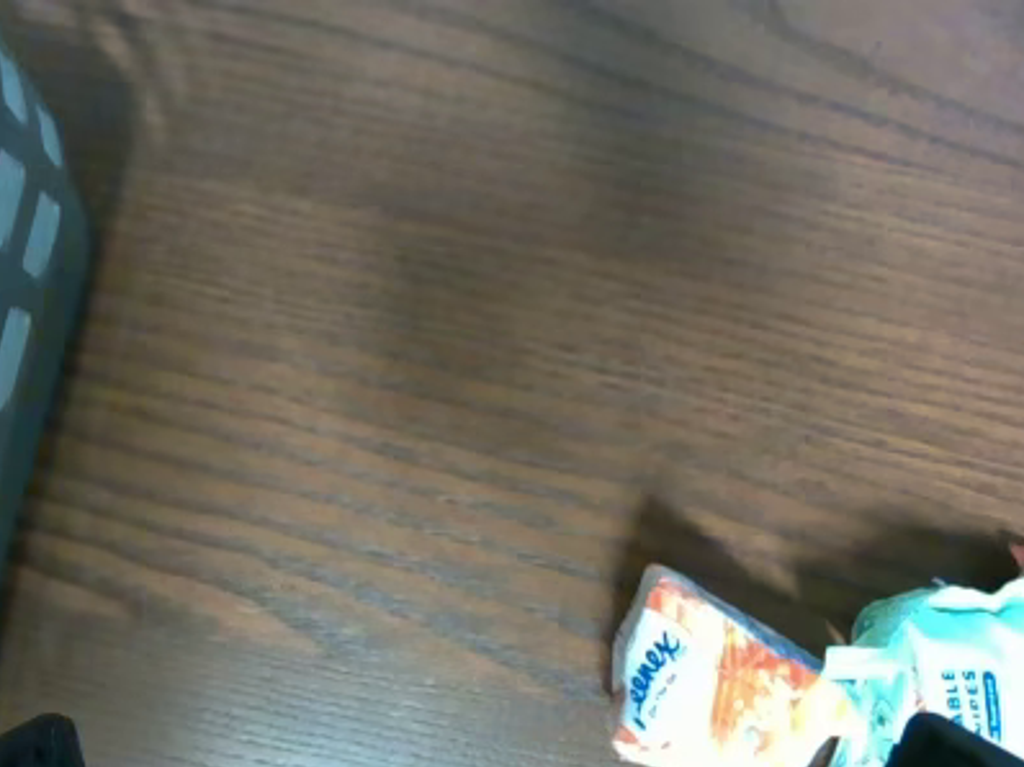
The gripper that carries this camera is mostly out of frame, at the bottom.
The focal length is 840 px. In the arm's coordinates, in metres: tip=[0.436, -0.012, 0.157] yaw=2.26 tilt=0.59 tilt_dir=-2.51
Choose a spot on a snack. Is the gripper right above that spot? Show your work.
Snack: at (729, 709)
Going straight down, the gripper lands at: (459, 645)
Offset right in the image ≈ 0.069 m
Offset up in the image ≈ -0.012 m
Image right, in the arm's axes = (cos(yaw), sin(yaw)) = (cos(2.26), sin(2.26)) = (-0.636, 0.772)
Image up, in the arm's axes = (-sin(yaw), cos(yaw)) = (-0.772, -0.636)
Move = offset right × image right + offset up × image up = 0.069 × (-0.636, 0.772) + (-0.012) × (-0.772, -0.636) = (-0.035, 0.061) m
Goal = tip + move = (0.436, -0.012) + (-0.035, 0.061) = (0.401, 0.049) m
Distance to move = √((-0.035)² + 0.061²) = 0.070 m
Lined up (within 0.02 m)? 0.070 ≥ 0.02, so no
